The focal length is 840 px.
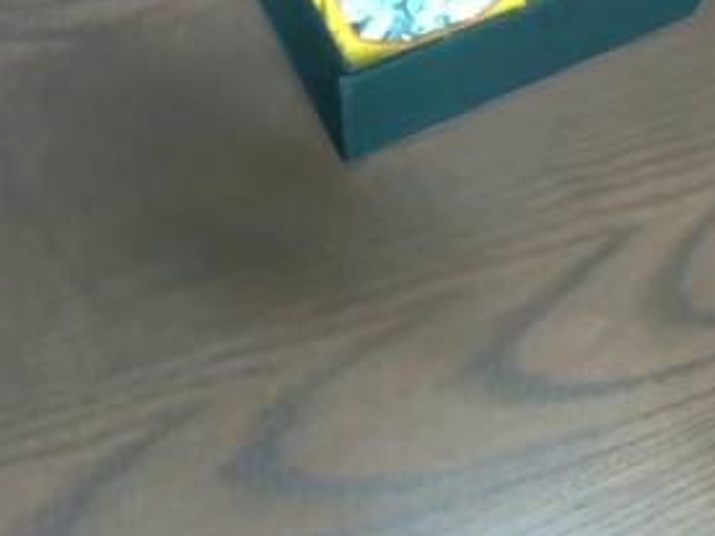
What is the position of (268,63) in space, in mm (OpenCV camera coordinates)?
(-40, -98, 432)

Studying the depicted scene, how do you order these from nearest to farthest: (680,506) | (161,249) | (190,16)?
(680,506) → (161,249) → (190,16)

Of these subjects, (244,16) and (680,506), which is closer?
(680,506)

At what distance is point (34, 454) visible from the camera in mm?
383

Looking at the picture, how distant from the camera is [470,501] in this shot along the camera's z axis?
1.215 ft

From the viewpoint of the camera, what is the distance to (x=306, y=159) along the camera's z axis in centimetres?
41.7

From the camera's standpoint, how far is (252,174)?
416 mm

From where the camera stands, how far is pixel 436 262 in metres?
0.40

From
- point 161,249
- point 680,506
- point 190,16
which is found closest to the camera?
point 680,506

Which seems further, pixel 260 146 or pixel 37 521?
pixel 260 146

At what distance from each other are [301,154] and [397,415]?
0.13 metres

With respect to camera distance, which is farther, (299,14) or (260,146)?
(260,146)

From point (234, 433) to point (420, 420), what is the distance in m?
0.08

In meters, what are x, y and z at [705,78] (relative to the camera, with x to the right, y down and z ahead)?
(0.183, -0.101, 0.426)

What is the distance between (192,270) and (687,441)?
0.795 feet

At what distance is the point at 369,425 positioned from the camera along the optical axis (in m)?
0.38

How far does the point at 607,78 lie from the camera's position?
0.43m

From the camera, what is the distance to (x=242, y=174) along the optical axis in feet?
1.36

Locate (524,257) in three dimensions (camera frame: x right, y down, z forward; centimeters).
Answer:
(8.1, -0.5, 40.1)

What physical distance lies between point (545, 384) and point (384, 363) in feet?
0.25

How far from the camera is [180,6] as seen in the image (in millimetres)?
441

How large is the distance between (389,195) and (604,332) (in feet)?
0.40

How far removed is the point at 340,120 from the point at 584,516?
20.6 cm
